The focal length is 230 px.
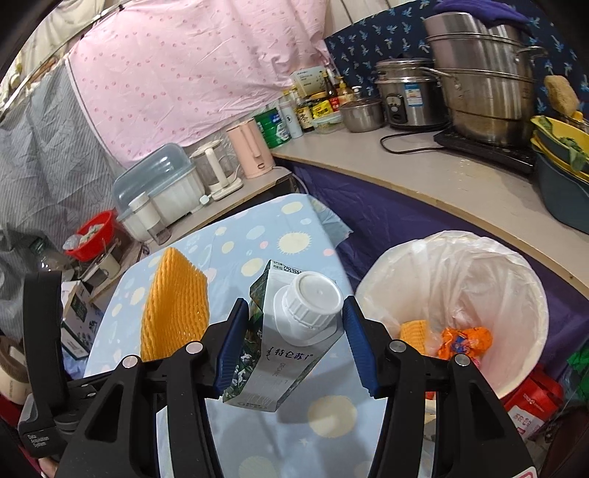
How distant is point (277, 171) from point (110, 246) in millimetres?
838

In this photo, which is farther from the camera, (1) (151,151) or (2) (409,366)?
(1) (151,151)

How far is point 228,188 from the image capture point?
0.881 metres

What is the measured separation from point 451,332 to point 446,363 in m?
0.348

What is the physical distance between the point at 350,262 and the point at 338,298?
924 mm

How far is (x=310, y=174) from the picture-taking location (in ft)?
2.948

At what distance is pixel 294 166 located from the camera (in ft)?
3.213

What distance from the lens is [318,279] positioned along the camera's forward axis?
0.112m

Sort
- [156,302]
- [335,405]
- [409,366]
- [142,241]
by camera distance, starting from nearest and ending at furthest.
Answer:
[409,366] < [156,302] < [335,405] < [142,241]

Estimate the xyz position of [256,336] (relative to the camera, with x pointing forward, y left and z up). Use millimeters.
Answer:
(109, 20, -45)

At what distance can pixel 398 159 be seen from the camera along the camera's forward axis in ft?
1.637

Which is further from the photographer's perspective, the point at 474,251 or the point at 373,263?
the point at 373,263

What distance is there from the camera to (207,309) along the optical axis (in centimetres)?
21.0

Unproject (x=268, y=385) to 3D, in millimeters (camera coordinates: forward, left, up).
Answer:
(121, 17, -85)

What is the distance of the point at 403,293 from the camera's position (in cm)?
32.5

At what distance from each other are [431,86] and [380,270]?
0.651m

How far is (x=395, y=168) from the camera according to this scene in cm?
47.1

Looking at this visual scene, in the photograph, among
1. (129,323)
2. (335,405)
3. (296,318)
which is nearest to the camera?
(296,318)

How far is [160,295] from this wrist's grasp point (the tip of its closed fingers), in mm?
127

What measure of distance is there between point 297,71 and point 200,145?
2.178ft

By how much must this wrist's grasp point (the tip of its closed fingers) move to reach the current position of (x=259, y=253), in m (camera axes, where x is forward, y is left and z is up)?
(0.322, 0.073, 0.024)

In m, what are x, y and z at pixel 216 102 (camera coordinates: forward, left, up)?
(0.881, 0.380, 0.689)

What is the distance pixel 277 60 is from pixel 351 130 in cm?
62.0

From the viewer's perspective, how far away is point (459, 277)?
299mm

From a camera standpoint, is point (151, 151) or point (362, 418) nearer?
point (362, 418)

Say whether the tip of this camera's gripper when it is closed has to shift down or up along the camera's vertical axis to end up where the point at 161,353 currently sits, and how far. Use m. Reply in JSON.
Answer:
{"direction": "down", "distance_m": 0.053}

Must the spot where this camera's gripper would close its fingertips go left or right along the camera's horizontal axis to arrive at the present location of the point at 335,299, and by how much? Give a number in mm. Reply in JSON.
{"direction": "right", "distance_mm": 18}
